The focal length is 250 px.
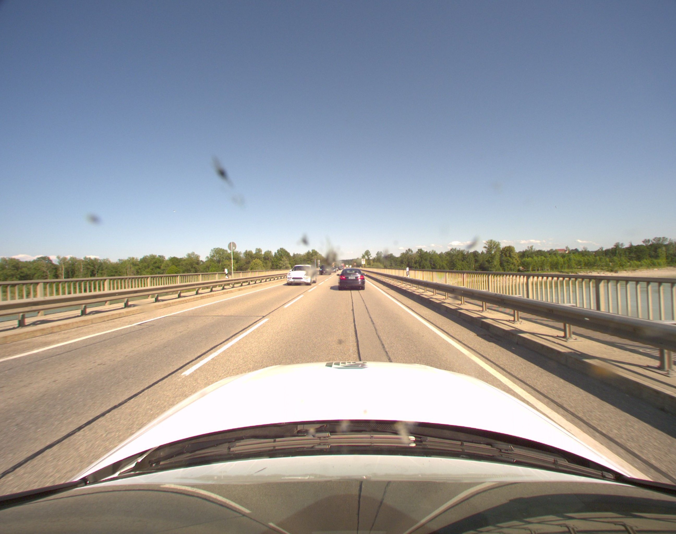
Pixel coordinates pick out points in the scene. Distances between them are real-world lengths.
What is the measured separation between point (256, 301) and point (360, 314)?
5.22 meters

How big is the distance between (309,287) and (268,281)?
711cm

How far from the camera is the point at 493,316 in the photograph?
6297 millimetres

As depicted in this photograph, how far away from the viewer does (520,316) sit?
239 inches

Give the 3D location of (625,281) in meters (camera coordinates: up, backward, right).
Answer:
(-0.28, -4.50, 5.04)

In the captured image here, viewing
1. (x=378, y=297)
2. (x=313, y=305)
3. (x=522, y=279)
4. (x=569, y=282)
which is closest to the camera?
(x=569, y=282)

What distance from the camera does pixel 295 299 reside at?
11306 millimetres

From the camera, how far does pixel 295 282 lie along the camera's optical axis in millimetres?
20268

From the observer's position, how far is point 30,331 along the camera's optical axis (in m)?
5.43

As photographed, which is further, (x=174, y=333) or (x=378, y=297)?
(x=378, y=297)

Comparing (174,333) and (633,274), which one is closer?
(633,274)

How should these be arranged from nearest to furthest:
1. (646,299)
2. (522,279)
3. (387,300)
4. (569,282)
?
(646,299) → (569,282) → (522,279) → (387,300)

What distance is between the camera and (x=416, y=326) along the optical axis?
612 cm

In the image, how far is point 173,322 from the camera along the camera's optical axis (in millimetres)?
6897

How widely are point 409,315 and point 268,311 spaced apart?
15.2ft

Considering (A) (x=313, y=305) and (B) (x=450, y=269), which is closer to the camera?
(A) (x=313, y=305)

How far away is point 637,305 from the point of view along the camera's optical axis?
4.31 metres

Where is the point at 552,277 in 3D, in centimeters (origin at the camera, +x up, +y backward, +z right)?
(-28, -610, 505)

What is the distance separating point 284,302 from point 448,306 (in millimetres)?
6351

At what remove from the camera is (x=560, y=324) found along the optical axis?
518 cm

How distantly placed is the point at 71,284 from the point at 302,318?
24.0 feet

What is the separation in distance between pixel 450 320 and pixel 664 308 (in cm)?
363

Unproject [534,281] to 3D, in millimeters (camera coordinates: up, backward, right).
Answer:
(-431, -6739, 5110)
